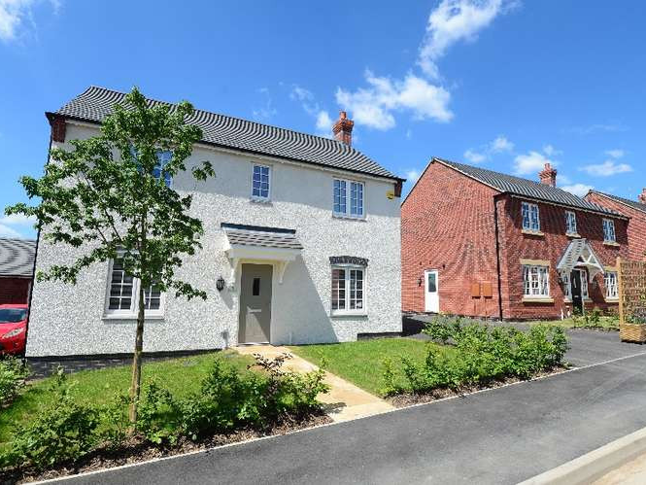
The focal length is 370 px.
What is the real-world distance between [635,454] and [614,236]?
27286mm

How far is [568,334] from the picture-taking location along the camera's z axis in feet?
53.0

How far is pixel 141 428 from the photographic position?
5.29 meters

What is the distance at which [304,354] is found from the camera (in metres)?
11.7

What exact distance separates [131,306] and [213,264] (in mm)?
2649

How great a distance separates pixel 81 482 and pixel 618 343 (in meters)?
17.4

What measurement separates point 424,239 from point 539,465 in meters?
22.1

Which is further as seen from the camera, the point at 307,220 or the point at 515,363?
the point at 307,220

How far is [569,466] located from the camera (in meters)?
4.72

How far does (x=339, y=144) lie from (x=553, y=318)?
16.3 metres

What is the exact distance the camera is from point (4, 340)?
1208cm

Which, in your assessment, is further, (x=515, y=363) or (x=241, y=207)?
(x=241, y=207)

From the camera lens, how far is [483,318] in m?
21.1

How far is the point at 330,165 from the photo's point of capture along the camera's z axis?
47.8 feet

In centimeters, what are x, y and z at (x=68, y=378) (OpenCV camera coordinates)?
(-607, 325, 889)

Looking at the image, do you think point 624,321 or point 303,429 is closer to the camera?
point 303,429

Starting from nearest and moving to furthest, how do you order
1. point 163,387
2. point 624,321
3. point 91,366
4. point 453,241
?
point 163,387, point 91,366, point 624,321, point 453,241

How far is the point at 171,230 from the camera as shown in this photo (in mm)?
6372

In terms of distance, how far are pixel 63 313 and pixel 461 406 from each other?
10.5 m

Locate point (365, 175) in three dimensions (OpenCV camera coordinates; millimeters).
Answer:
(1807, -2814, 15356)

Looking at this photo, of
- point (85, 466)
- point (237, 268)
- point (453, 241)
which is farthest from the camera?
point (453, 241)

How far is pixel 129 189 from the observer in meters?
5.83

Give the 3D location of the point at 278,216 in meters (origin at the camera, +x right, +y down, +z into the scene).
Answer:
(-1.64, -0.97, 13.61)
